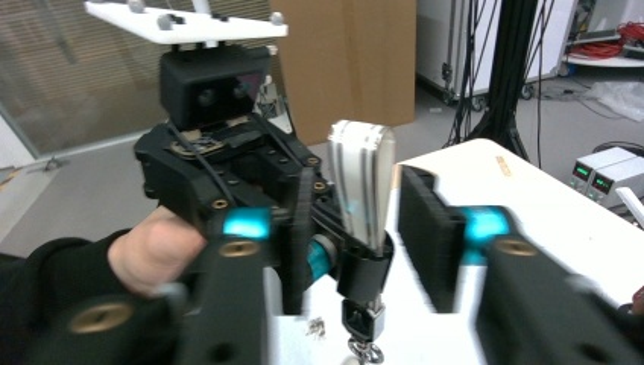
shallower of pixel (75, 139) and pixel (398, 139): pixel (398, 139)
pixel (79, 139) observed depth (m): 2.28
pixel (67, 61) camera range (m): 2.02
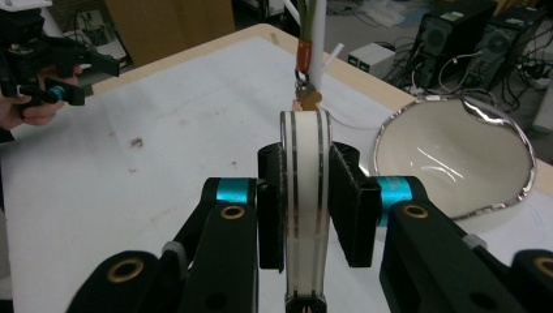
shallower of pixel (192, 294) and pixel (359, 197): pixel (192, 294)
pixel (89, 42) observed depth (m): 1.87
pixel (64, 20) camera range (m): 1.90
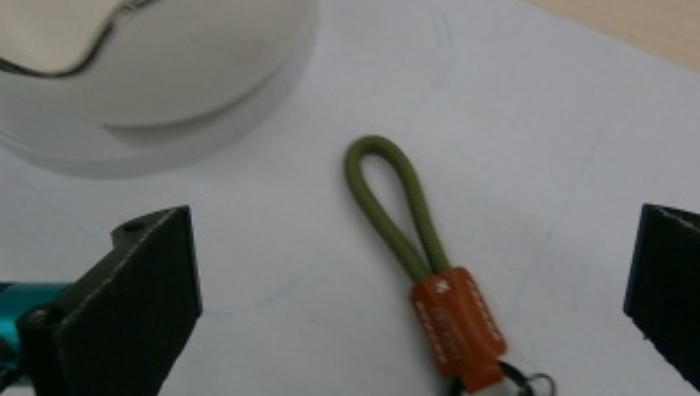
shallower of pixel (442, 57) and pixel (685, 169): pixel (685, 169)
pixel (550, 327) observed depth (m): 0.17
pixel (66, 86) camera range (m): 0.15
